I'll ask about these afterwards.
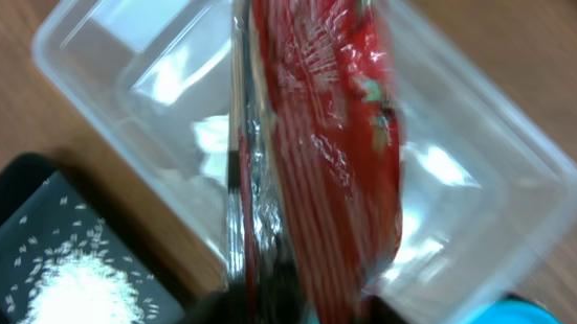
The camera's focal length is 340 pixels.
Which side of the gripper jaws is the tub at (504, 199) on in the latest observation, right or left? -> Right.
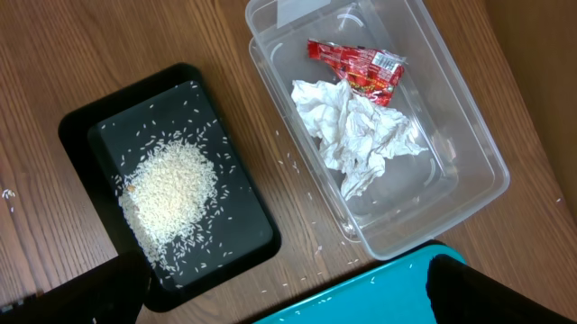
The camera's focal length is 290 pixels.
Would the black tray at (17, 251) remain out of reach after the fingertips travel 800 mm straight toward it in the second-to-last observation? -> Nope.
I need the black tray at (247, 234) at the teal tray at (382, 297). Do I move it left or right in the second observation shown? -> Right.
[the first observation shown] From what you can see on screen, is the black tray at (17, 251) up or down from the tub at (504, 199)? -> Down.
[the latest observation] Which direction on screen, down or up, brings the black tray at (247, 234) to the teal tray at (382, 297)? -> Down.
